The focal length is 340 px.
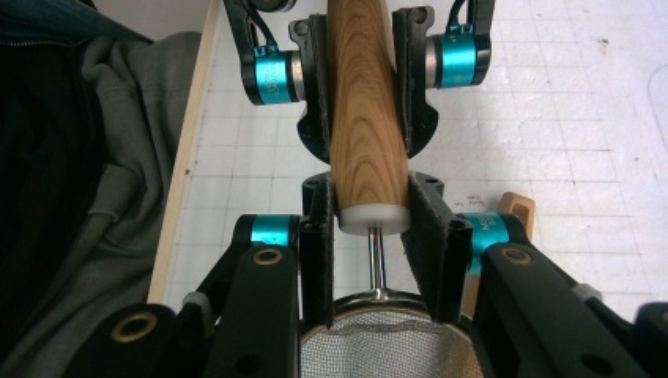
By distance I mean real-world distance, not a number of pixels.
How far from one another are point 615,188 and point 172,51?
36.6 centimetres

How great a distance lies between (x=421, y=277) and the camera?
0.083 m

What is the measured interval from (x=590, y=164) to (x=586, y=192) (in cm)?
1.8

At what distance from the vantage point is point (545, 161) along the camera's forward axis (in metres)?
0.191

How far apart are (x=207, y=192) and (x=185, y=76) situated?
0.180 m

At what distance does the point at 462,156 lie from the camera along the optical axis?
0.636 ft

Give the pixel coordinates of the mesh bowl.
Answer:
(386,347)

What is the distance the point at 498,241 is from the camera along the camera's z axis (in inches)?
2.85

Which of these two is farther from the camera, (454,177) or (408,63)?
(454,177)

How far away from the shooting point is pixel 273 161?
0.648 ft

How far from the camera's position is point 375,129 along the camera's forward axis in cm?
8.6

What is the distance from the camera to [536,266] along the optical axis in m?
0.063

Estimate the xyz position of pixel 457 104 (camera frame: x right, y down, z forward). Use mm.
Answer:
(75, -51, 206)

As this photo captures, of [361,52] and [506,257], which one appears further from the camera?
[361,52]

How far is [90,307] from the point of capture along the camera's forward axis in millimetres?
259

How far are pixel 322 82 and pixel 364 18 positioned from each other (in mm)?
26

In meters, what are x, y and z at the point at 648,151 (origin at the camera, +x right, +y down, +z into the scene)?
(0.176, -0.021, 0.190)

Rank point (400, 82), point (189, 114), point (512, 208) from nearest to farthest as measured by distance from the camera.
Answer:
point (400, 82) → point (512, 208) → point (189, 114)
